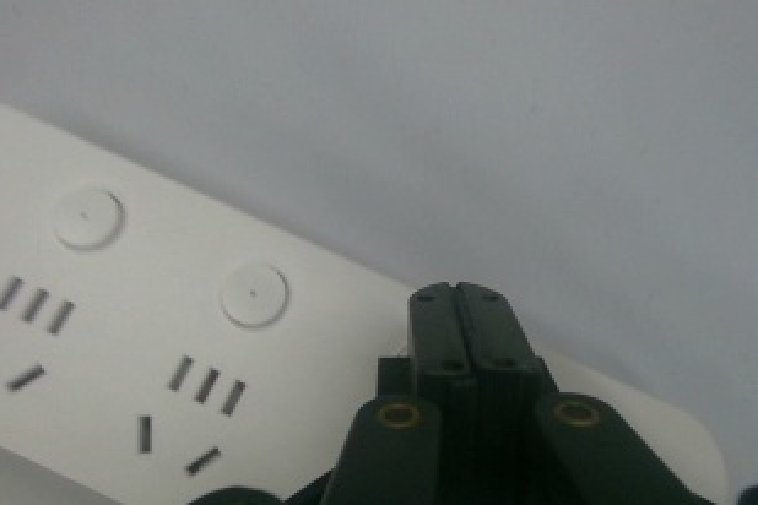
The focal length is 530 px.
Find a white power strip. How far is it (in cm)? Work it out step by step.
Pixel: (114, 324)
Edge pixels: (48, 467), (175, 185)
Apparent size = √((175 − 48)² + (467 − 185)²) = 309 px
True size ≈ 6.5 cm
Distance = focal length × true size ÷ apparent size = 530 × 6.5 ÷ 309 = 11.1 cm
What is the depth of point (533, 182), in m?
0.164
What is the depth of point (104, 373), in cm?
11.3
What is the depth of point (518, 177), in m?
0.164
